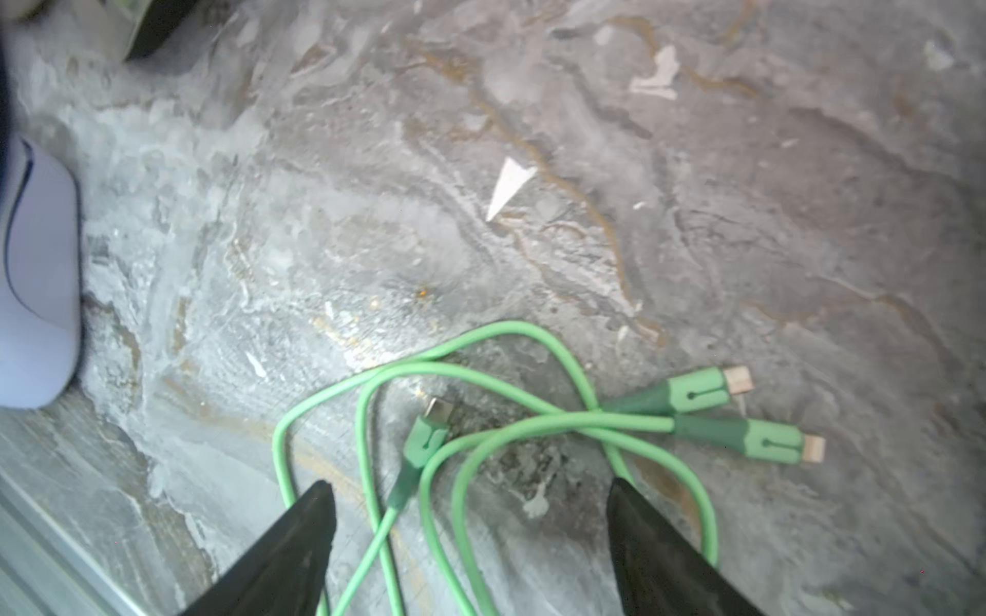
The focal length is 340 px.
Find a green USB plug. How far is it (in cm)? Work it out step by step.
Pixel: (429, 430)
Edges: (393, 507), (444, 400)
Size in the image = sqrt((444 - 393)**2 + (507 - 400)**2) = 119 px
Real size ~ 4.0 cm
Distance = focal length * real size / size in the image = 340 * 4.0 / 119 = 11.4 cm
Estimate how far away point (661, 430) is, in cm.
9.8
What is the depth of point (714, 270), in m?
0.097
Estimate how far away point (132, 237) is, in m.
0.145
